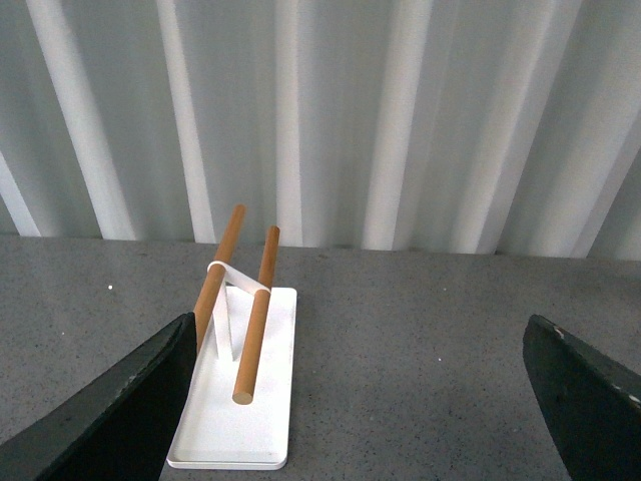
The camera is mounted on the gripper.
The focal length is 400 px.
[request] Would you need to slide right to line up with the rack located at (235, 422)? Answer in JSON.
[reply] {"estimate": false}
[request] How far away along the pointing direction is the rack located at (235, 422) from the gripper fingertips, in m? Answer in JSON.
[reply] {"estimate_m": 0.176}
